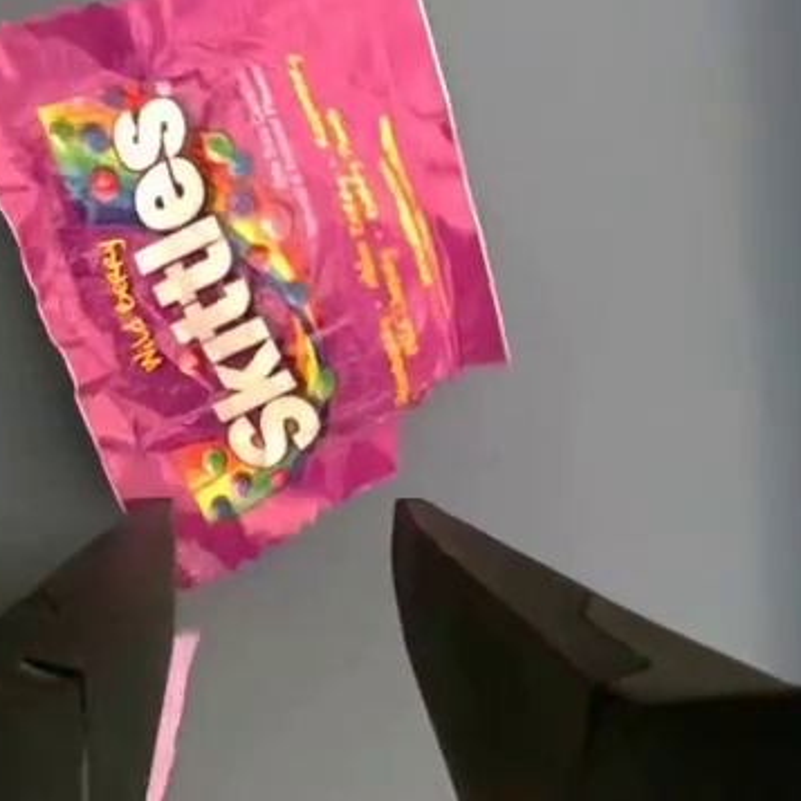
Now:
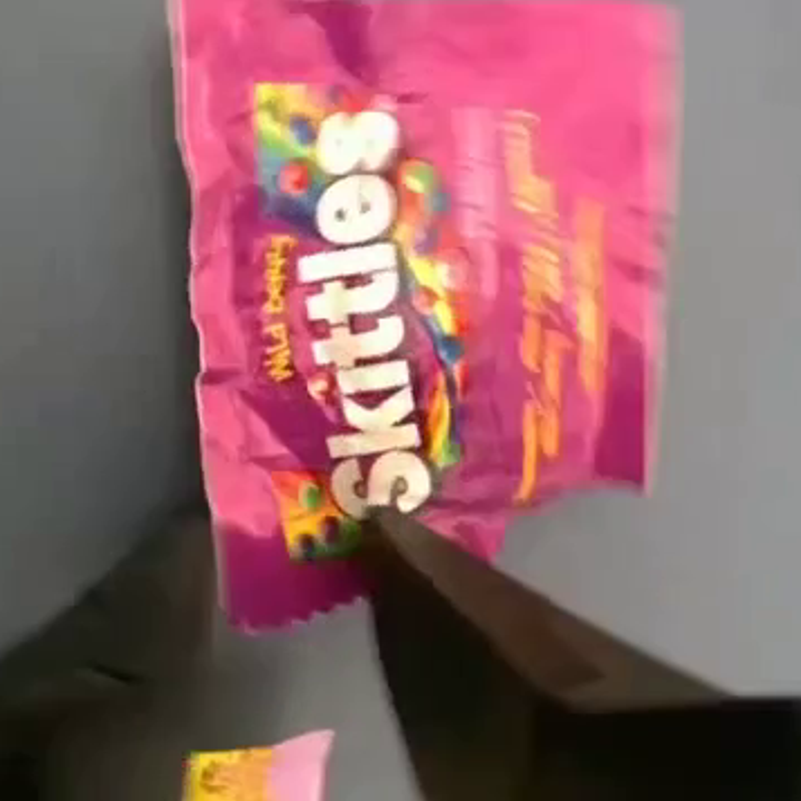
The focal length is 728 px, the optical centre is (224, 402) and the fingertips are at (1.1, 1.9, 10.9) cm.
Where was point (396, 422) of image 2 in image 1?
[269, 373]
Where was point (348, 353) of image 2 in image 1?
[206, 325]
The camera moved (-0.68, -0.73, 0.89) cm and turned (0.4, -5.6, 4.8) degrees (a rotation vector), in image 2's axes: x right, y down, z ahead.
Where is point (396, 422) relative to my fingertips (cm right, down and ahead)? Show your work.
Same point in image 1: (269, 373)
Lens distortion: small
Without the rotation = (269, 373) rotated by (-0.4, 5.6, -4.8) degrees = (339, 371)
Parallax in x = 339 - 396 = -57 px
Pixels from centre = 339 - 224 = 115 px
Depth = (focal length * move right - pixels from centre * move ahead) / parallax = (728 * (-0.68) - 115 * 0.89) / (-57) = (-495.04 - 102.35) / (-57) = -597.39 / (-57) = 10.5 cm
Right of the camera = (x - centre x) * depth / focal length = (396 - 224) * 10.5 / 728 = 2.5 cm
Down from the camera = (y - centre y) * depth / focal length = (422 - 402) * 10.5 / 728 = 0.3 cm
From the fingertips = (right, down, depth) - fingertips = (2.5, 0.3, 10.5) - (1.1, 1.9, 10.9) = (1.4, -1.6, -0.4) cm
Between the fingers? maybe
